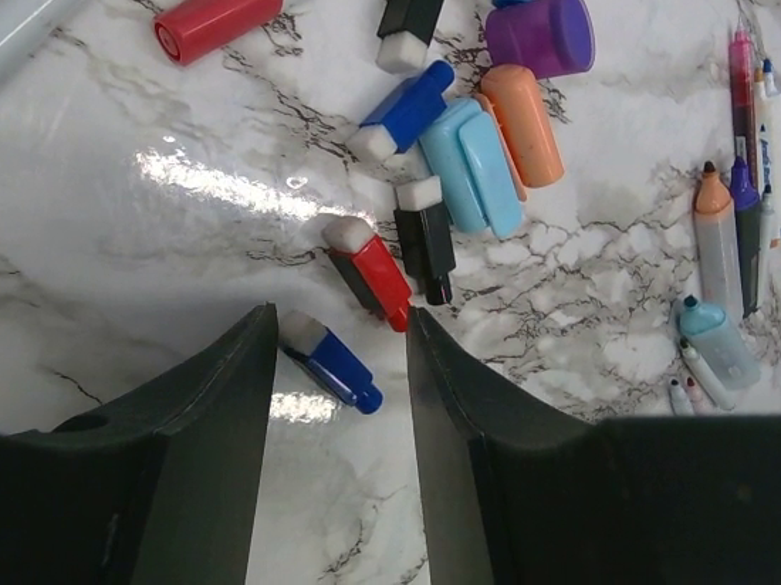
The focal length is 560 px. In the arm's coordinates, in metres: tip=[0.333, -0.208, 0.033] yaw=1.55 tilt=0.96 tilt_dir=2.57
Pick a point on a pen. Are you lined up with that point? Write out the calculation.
Pen: at (746, 195)
Going straight down, the gripper lands at: (320, 314)
Error right in the image ~ 0.267 m
Error up in the image ~ 0.033 m
Image right, in the arm's axes = (cos(yaw), sin(yaw)) = (cos(1.55), sin(1.55)) = (0.021, 1.000)
Image up, in the arm's axes = (-sin(yaw), cos(yaw)) = (-1.000, 0.021)
Move = error right * image right + error up * image up = 0.267 * (0.021, 1.000) + 0.033 * (-1.000, 0.021) = (-0.027, 0.268) m
New position = tip + move = (0.333, -0.208) + (-0.027, 0.268) = (0.306, 0.060) m
Distance to move = sqrt((-0.027)**2 + 0.268**2) = 0.269 m
Lined up (within 0.02 m)? 0.269 >= 0.02, so no
